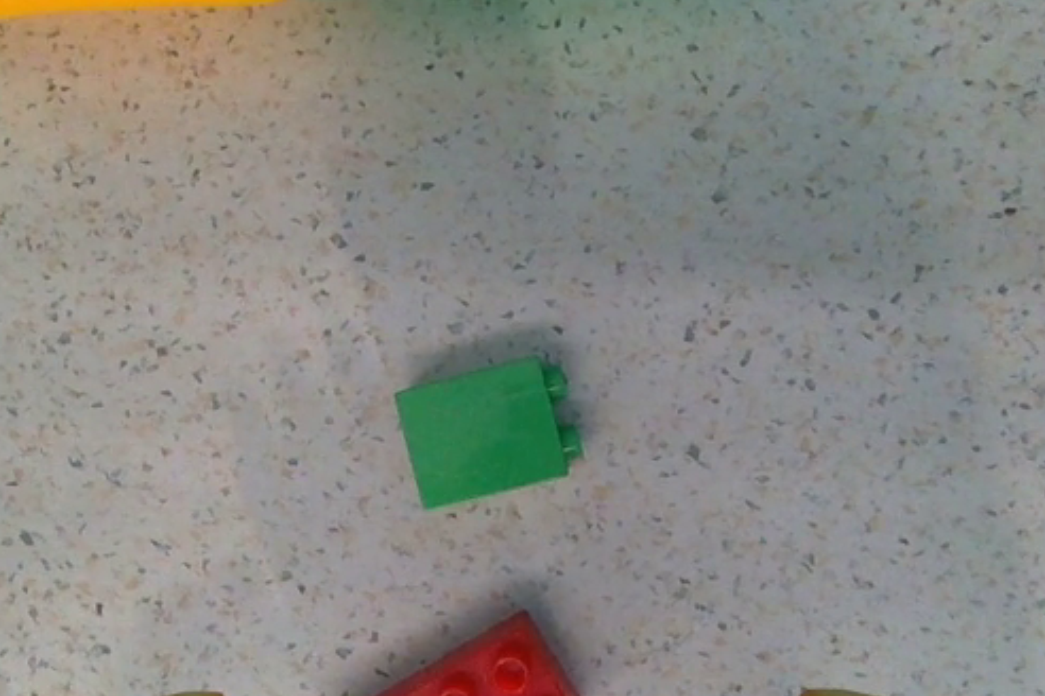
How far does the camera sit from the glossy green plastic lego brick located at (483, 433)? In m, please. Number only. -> 0.211
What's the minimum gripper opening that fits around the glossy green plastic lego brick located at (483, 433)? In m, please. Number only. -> 0.038
